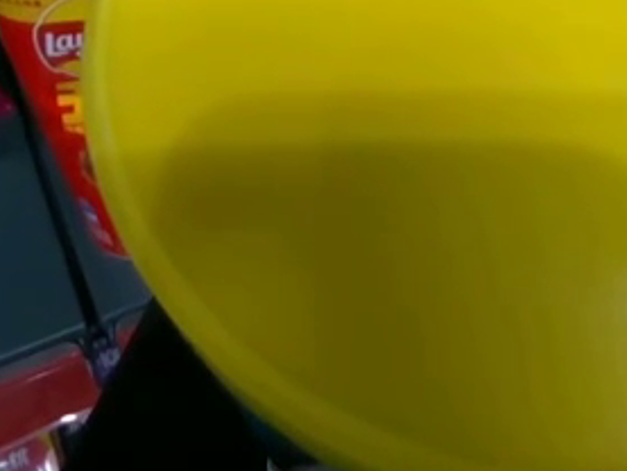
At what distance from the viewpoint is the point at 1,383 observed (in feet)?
1.248

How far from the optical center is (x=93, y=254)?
1.375 feet

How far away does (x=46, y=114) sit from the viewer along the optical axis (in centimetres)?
31.9

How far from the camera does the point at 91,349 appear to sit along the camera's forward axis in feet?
1.282

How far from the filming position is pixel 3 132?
464mm

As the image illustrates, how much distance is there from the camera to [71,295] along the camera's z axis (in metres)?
0.405

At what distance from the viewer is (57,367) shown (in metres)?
0.386

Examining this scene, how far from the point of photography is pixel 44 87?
304mm

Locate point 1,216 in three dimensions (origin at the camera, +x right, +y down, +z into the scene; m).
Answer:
(-0.178, -0.011, 0.431)

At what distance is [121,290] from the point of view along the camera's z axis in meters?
0.408
